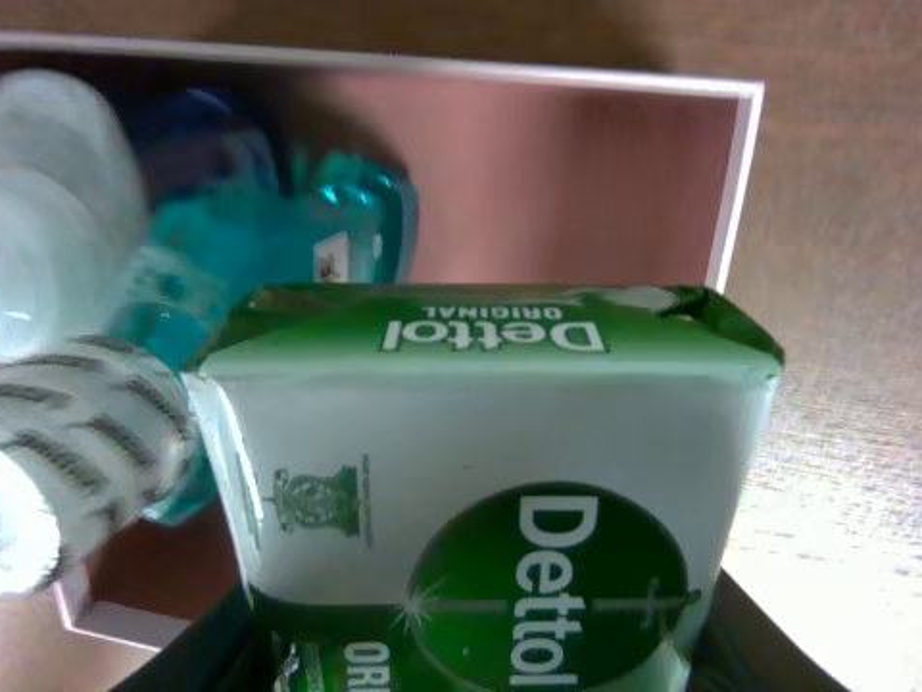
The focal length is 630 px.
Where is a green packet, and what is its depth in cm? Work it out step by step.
Location: (483, 441)
Endpoints: (219, 488), (740, 488)
Size in pixels = 740 - 219 = 521 px
Actual size ≈ 5.0 cm
Depth = focal length * actual size / size in pixels = 630 * 5.0 / 521 = 6.0 cm
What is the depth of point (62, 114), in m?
0.144
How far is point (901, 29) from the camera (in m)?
0.194
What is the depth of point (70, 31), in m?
0.239
